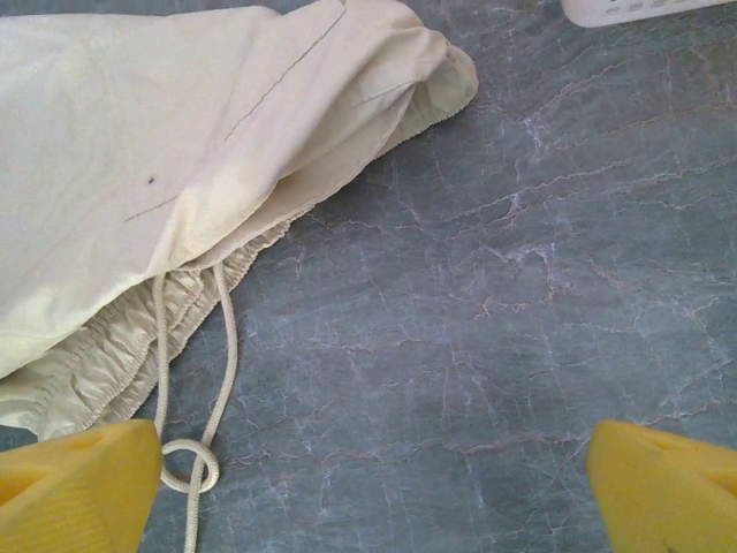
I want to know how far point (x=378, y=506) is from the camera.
22.2 centimetres.

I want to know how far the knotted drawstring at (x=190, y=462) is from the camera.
25.3 centimetres.

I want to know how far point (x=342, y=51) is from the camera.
20.4 centimetres.

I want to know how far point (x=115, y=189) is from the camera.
25.2 centimetres.

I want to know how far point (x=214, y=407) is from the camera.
25.7 centimetres.

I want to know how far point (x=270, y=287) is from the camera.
26.4 centimetres.

